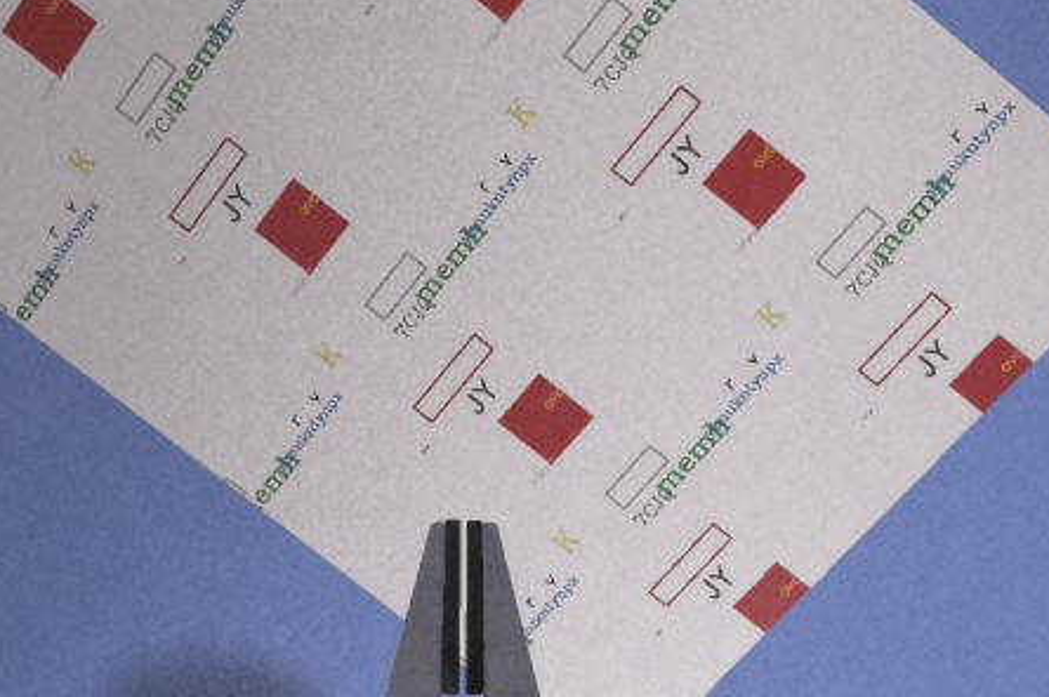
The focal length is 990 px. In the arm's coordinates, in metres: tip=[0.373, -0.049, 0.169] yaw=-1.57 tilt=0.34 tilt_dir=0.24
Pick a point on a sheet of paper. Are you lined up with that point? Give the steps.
Sheet of paper: pixel (477, 206)
Going straight down, the gripper lands at: (502, 343)
Error right in the image ~ -0.007 m
Error up in the image ~ 0.037 m
Image right, in the arm's axes = (cos(yaw), sin(yaw)) = (cos(-1.57), sin(-1.57)) = (0.001, -1.000)
Image up, in the arm's axes = (-sin(yaw), cos(yaw)) = (1.000, 0.001)
Move = error right * image right + error up * image up = -0.007 * (0.001, -1.000) + 0.037 * (1.000, 0.001) = (0.037, 0.007) m
New position = tip + move = (0.373, -0.049) + (0.037, 0.007) = (0.410, -0.042) m
Distance to move = sqrt(0.037**2 + 0.007**2) = 0.038 m
Lined up (within 0.02 m)? 0.038 >= 0.02, so no
